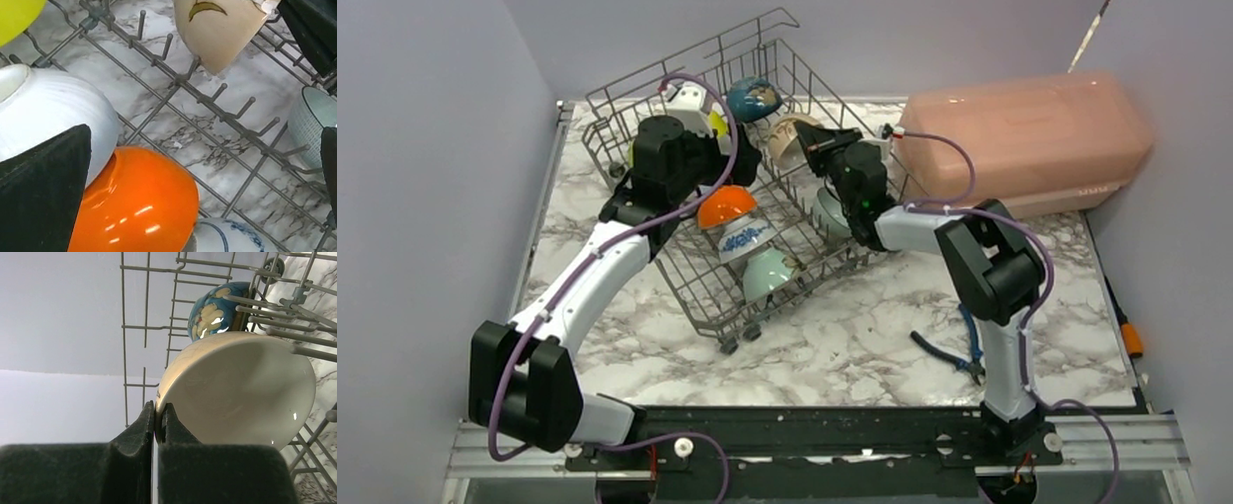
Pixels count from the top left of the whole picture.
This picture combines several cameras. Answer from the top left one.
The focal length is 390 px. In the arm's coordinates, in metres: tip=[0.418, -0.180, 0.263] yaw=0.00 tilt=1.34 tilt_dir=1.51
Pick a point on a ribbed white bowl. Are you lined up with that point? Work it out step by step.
Ribbed white bowl: at (23, 113)
Spot straight below the gripper: (163, 195)
Offset right in the image ≈ -0.090 m
Offset up in the image ≈ 0.039 m
Image right, in the arm's axes = (cos(yaw), sin(yaw)) = (cos(0.00), sin(0.00)) = (1.000, 0.000)
Image up, in the arm's axes = (-sin(yaw), cos(yaw)) = (0.000, 1.000)
Move = offset right · image right + offset up · image up = -0.090 · (1.000, 0.000) + 0.039 · (0.000, 1.000) = (-0.090, 0.039) m
Target = tip + move = (0.418, -0.180) + (-0.090, 0.039) = (0.328, -0.141) m
Distance to move = √((-0.090)² + 0.039²) = 0.098 m
Lined up (within 0.02 m)? 0.098 ≥ 0.02, so no
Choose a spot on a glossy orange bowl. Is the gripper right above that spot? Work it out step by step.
Glossy orange bowl: at (135, 224)
Spot straight below the gripper: (163, 195)
Offset right in the image ≈ -0.016 m
Offset up in the image ≈ -0.020 m
Image right, in the arm's axes = (cos(yaw), sin(yaw)) = (cos(0.00), sin(0.00)) = (1.000, 0.000)
Image up, in the arm's axes = (-sin(yaw), cos(yaw)) = (0.000, 1.000)
Move = offset right · image right + offset up · image up = -0.016 · (1.000, 0.000) + (-0.020) · (0.000, 1.000) = (-0.016, -0.020) m
Target = tip + move = (0.418, -0.180) + (-0.016, -0.020) = (0.402, -0.200) m
Distance to move = √((-0.016)² + (-0.020)²) = 0.026 m
Lined up (within 0.02 m)? 0.026 ≥ 0.02, so no
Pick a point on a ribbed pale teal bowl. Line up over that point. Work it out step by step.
Ribbed pale teal bowl: at (306, 125)
Spot straight below the gripper: (163, 195)
Offset right in the image ≈ 0.119 m
Offset up in the image ≈ 0.067 m
Image right, in the arm's axes = (cos(yaw), sin(yaw)) = (cos(0.00), sin(0.00)) = (1.000, 0.000)
Image up, in the arm's axes = (-sin(yaw), cos(yaw)) = (0.000, 1.000)
Move = offset right · image right + offset up · image up = 0.119 · (1.000, 0.000) + 0.067 · (0.000, 1.000) = (0.119, 0.067) m
Target = tip + move = (0.418, -0.180) + (0.119, 0.067) = (0.537, -0.113) m
Distance to move = √(0.119² + 0.067²) = 0.137 m
Lined up before the move (within 0.02 m)? 0.137 ≥ 0.02, so no
